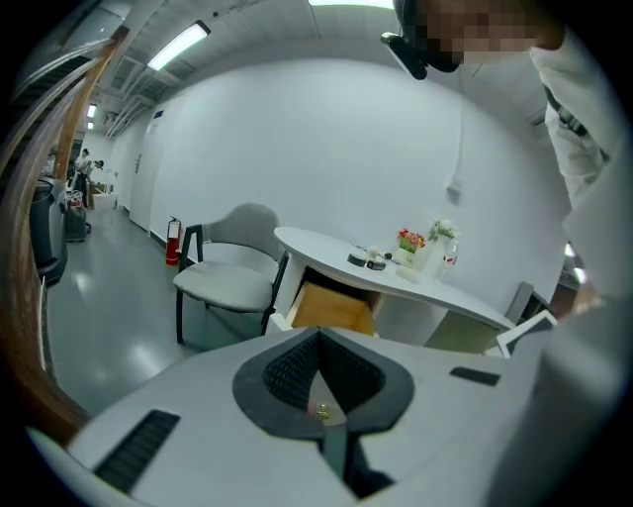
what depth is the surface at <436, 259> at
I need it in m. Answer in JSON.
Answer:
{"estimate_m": 0.685}
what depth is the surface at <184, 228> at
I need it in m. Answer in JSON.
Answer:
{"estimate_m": 1.203}
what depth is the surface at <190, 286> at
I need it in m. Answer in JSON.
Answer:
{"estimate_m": 0.490}
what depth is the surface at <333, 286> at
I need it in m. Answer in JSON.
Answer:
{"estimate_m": 0.497}
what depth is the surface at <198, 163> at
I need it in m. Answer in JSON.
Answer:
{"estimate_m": 1.061}
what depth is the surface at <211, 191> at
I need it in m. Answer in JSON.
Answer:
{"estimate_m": 1.064}
